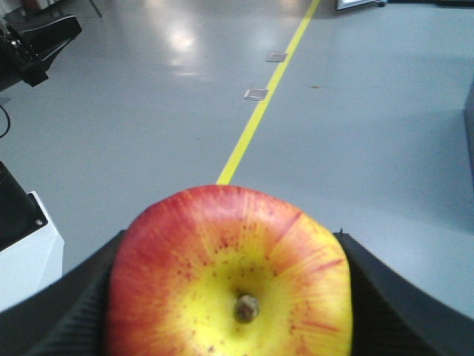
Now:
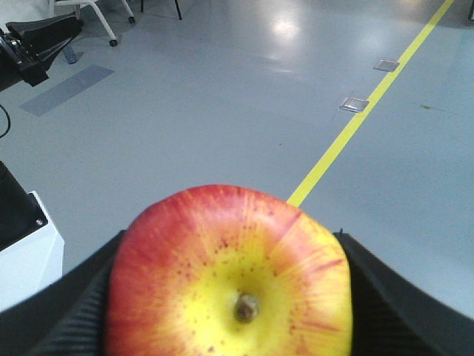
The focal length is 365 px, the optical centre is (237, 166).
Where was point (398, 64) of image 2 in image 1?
[286, 55]
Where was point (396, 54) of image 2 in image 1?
[283, 47]
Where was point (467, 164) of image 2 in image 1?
[355, 127]
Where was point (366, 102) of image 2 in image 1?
[266, 91]
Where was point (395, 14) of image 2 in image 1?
[275, 13]
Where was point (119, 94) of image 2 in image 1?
[21, 120]
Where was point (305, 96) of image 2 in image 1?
[212, 93]
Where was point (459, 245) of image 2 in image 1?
[360, 190]
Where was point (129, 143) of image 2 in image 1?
[43, 166]
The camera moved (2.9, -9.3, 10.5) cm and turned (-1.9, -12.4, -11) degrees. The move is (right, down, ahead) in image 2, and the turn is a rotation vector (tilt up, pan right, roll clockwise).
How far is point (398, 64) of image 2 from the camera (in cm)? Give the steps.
Match in image 1: (286, 55)
Lens distortion: small
Without the rotation = (286, 55) rotated by (1.9, 12.4, 11) degrees = (394, 55)
Shift in y = 55 - 64 = -9 px, too small to triangulate
Depth ≈ 219.8 cm
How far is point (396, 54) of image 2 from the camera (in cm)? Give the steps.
Match in image 1: (283, 47)
Lens distortion: small
Without the rotation = (283, 47) rotated by (1.9, 12.4, 11) degrees = (393, 46)
Shift in y = 46 - 54 = -8 px, too small to triangulate
Depth ≈ 228.7 cm
